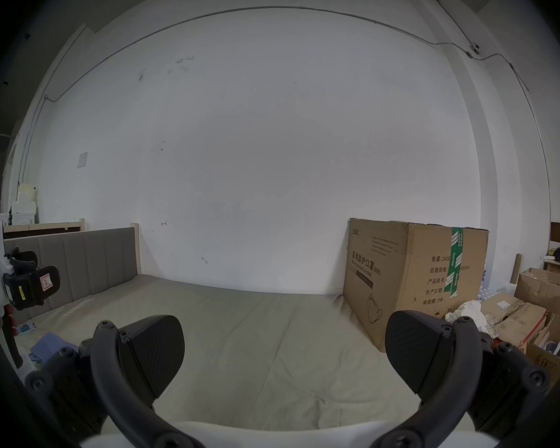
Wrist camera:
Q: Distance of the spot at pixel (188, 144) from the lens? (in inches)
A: 44.8 in
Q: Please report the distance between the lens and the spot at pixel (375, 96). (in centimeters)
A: 106.1 cm
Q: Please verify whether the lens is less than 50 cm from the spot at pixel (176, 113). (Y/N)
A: N
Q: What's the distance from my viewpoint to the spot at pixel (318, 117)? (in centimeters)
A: 109.5 cm
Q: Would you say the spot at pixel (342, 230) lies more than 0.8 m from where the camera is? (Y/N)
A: Y
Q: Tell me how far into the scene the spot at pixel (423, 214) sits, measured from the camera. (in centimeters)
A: 108.8 cm
